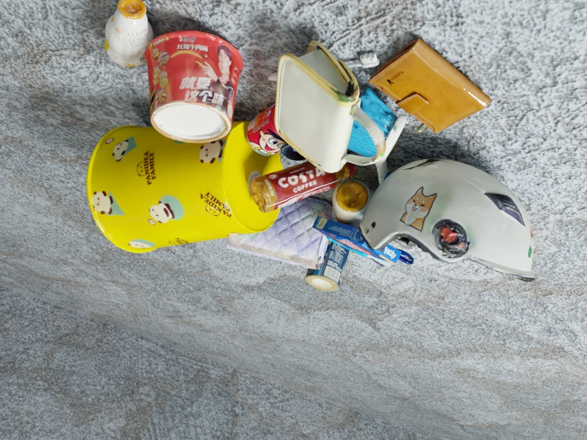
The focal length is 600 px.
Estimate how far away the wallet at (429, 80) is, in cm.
80.0
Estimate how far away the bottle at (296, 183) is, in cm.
96.5
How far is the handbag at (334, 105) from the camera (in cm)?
79.7
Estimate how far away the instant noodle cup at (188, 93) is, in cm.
83.9
